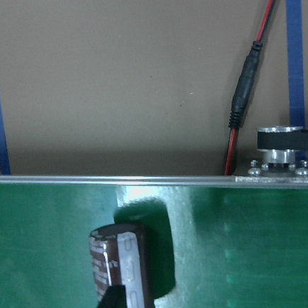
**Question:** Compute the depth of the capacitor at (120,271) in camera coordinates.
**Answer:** approximately 7.2 inches

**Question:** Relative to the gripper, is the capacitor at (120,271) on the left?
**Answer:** yes

